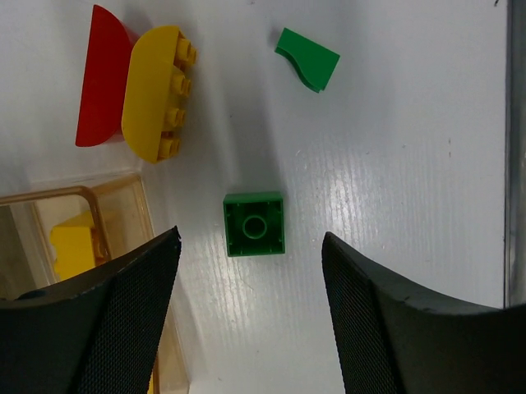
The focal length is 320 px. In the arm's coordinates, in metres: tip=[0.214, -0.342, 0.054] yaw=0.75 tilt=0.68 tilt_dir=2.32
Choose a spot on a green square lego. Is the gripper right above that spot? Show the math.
Green square lego: at (255, 222)
Where the gripper would land: (251, 221)
Gap right in the picture ≈ 0.003 m
Gap up in the picture ≈ -0.001 m
Picture right, in the arm's axes = (cos(yaw), sin(yaw)) = (cos(0.75), sin(0.75)) = (0.732, 0.682)
Picture up, in the arm's axes = (-sin(yaw), cos(yaw)) = (-0.682, 0.732)
Move = gap right × picture right + gap up × picture up = 0.003 × (0.732, 0.682) + (-0.001) × (-0.682, 0.732) = (0.003, 0.001) m
Goal = tip + move = (0.214, -0.342) + (0.003, 0.001) = (0.217, -0.341) m
Distance to move = √(0.003² + 0.001²) = 0.003 m
Lined up (within 0.02 m)? 0.003 < 0.02, so yes
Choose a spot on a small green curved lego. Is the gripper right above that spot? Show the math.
Small green curved lego: at (307, 59)
Where the gripper would land: (251, 221)
Gap right in the picture ≈ 0.028 m
Gap up in the picture ≈ 0.084 m
Picture right, in the arm's axes = (cos(yaw), sin(yaw)) = (cos(0.75), sin(0.75)) = (0.732, 0.682)
Picture up, in the arm's axes = (-sin(yaw), cos(yaw)) = (-0.682, 0.732)
Move = gap right × picture right + gap up × picture up = 0.028 × (0.732, 0.682) + 0.084 × (-0.682, 0.732) = (-0.037, 0.081) m
Goal = tip + move = (0.214, -0.342) + (-0.037, 0.081) = (0.177, -0.261) m
Distance to move = √((-0.037)² + 0.081²) = 0.089 m
Lined up (within 0.02 m)? 0.089 ≥ 0.02, so no
